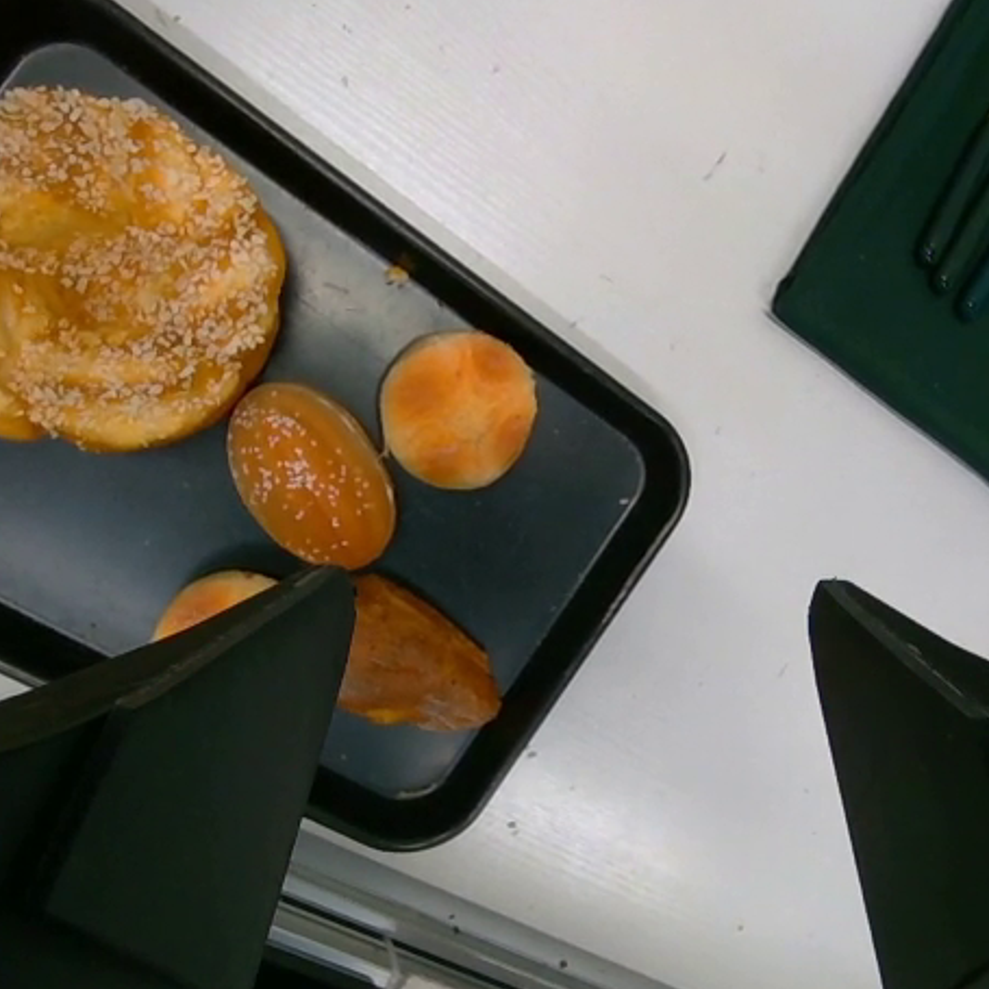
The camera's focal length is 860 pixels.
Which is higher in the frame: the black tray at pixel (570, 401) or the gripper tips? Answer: The black tray at pixel (570, 401).
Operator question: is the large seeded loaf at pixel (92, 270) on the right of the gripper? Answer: No.
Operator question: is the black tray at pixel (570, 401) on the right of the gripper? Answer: No.
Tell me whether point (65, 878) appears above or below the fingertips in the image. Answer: Below.
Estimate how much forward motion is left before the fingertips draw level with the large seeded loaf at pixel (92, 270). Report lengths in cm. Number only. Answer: 16.8
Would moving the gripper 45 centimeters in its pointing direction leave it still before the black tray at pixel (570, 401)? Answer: No.
